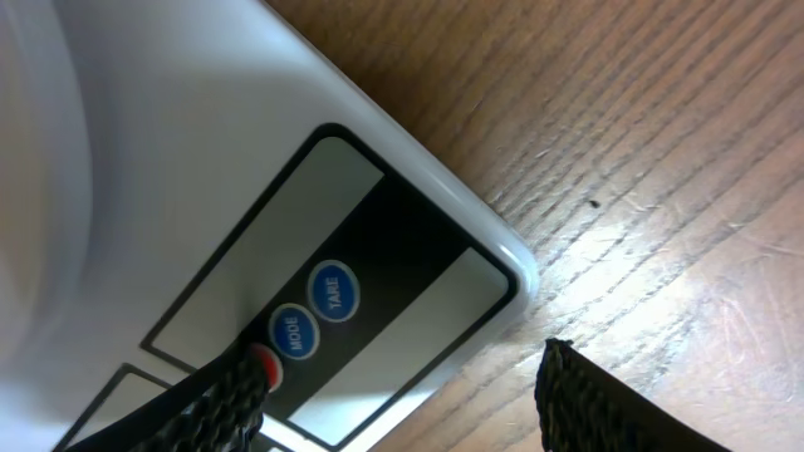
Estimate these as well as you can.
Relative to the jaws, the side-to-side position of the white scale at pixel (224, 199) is 3 centimetres left.
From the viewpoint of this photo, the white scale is 8 centimetres away.
